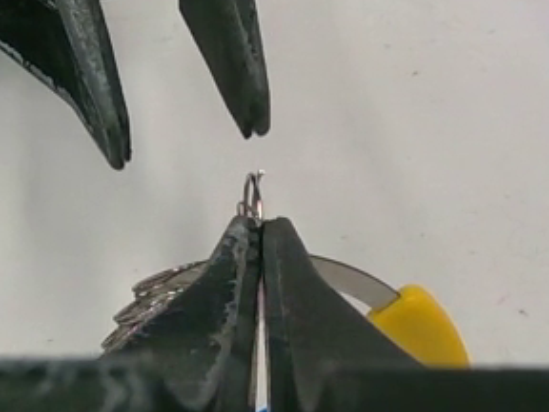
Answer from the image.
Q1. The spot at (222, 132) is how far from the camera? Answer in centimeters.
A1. 42.3 centimeters.

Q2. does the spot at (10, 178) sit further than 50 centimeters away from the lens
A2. No.

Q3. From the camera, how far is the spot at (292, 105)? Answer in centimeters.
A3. 44.7 centimeters.

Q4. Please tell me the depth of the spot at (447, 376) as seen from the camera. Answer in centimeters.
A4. 3.5 centimeters.

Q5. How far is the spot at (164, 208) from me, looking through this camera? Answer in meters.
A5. 0.374 meters.

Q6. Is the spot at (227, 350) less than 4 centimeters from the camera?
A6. No.

